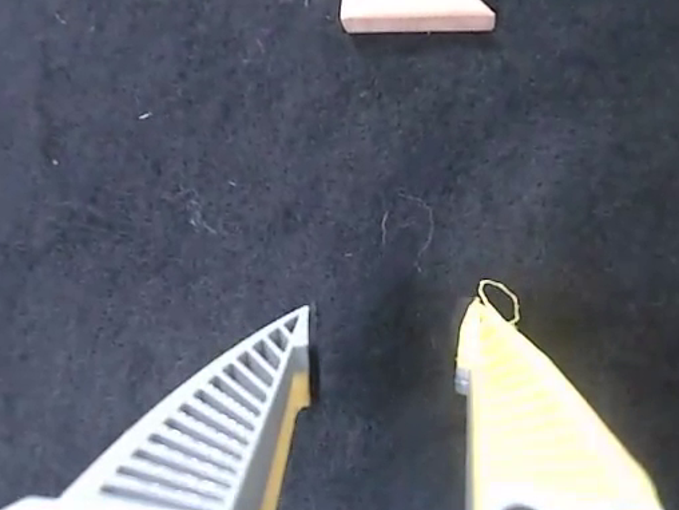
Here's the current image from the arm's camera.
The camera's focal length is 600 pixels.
Q: what is distance of the spot at pixel (663, 242) to the camera
Answer in a sentence.
A: The photo places the spot at pixel (663, 242) at a depth of 125mm.
Q: what is distance of the spot at pixel (332, 277) to the camera
Answer in a sentence.
A: The photo places the spot at pixel (332, 277) at a depth of 138mm.
Q: what is distance of the spot at pixel (521, 222) to the camera
Answer in a sentence.
A: The photo places the spot at pixel (521, 222) at a depth of 131mm.
Q: what is distance of the spot at pixel (206, 327) to the camera
Answer in a sentence.
A: The photo places the spot at pixel (206, 327) at a depth of 144mm.
